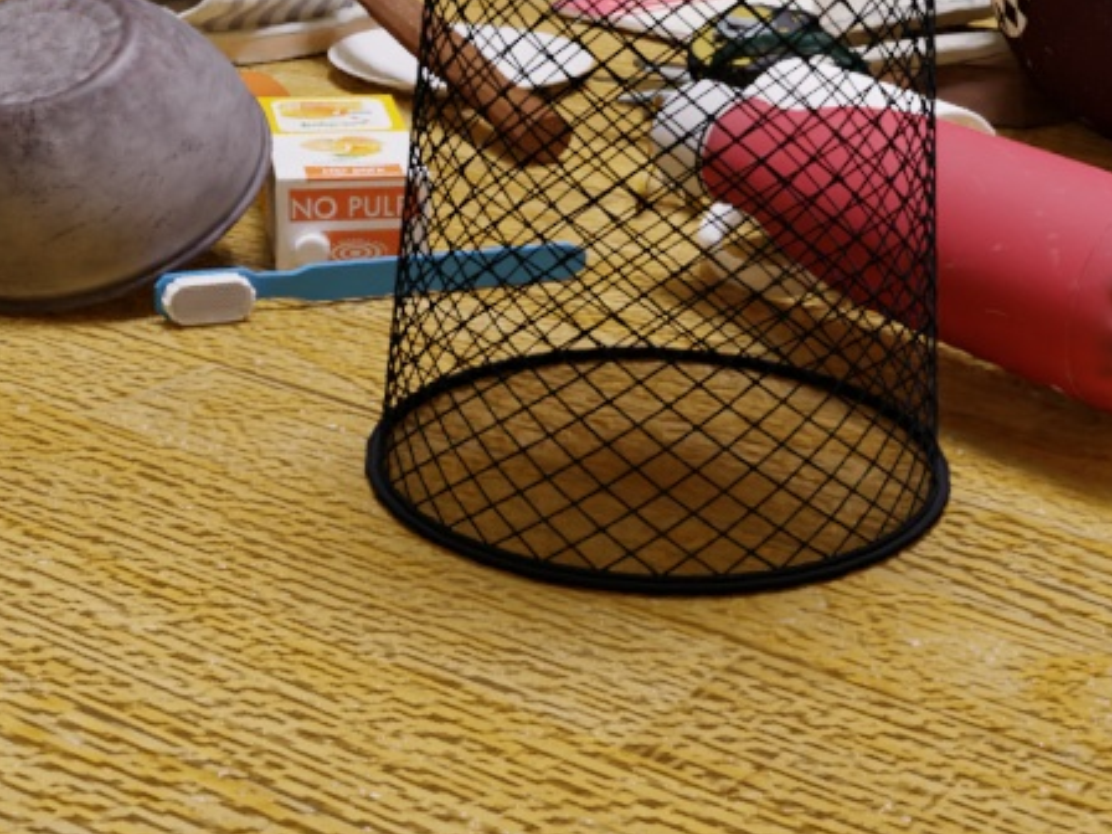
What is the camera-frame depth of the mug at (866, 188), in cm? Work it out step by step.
Edges: (704, 134), (933, 233)
Physical size parallel to the image plane ≈ 9.9 cm
Size in pixels = √((933 - 704)² + (233 - 134)²) = 249 px
Focal length ≈ 2280 px
Distance from the camera = focal length × physical size / size in pixels = 2280 × 9.9 / 249 = 90.7 cm
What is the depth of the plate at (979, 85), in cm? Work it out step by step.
Edges: (886, 41), (1062, 122)
Physical size parallel to the image plane ≈ 10.0 cm
Size in pixels = √((1062 - 886)² + (122 - 41)²) = 194 px
Distance from the camera = focal length × physical size / size in pixels = 2280 × 10.0 / 194 = 117.5 cm
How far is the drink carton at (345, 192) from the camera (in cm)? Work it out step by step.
Edges: (333, 95), (333, 260)
Physical size parallel to the image plane ≈ 6.7 cm
Size in pixels = 260 - 95 = 165 px
Distance from the camera = focal length × physical size / size in pixels = 2280 × 6.7 / 165 = 92.6 cm
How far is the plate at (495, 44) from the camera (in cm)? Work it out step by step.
Edges: (327, 57), (595, 59)
Physical size parallel to the image plane ≈ 13.8 cm
Size in pixels = √((595 - 327)² + (59 - 57)²) = 268 px
Distance from the camera = focal length × physical size / size in pixels = 2280 × 13.8 / 268 = 117.4 cm
